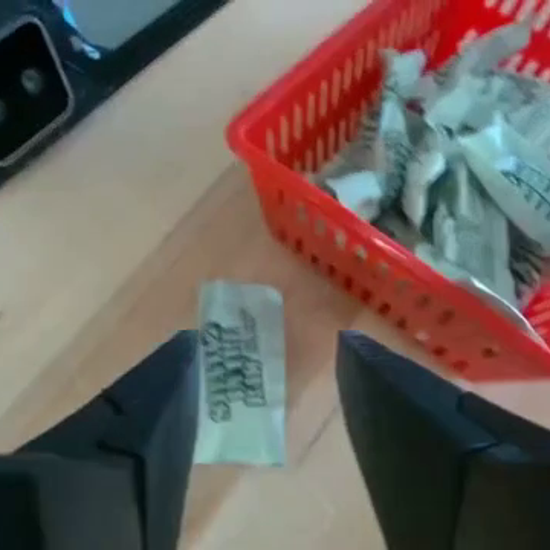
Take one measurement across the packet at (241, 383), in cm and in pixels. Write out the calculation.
Physical size ≈ 5.9 cm
Edges: (239, 461), (244, 284)
Apparent size = sqrt((244 - 239)^2 + (461 - 284)^2) = 177 px
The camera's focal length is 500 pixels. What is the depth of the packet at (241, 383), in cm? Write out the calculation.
Depth = focal length * physical size / apparent size = 500 * 5.9 / 177 = 16.7 cm
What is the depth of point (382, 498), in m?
0.09
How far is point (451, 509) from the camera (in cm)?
6.5
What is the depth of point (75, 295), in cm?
17.6
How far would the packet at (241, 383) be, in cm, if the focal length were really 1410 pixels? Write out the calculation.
Depth = focal length * physical size / apparent size = 1410 * 5.9 / 177 = 47.0 cm
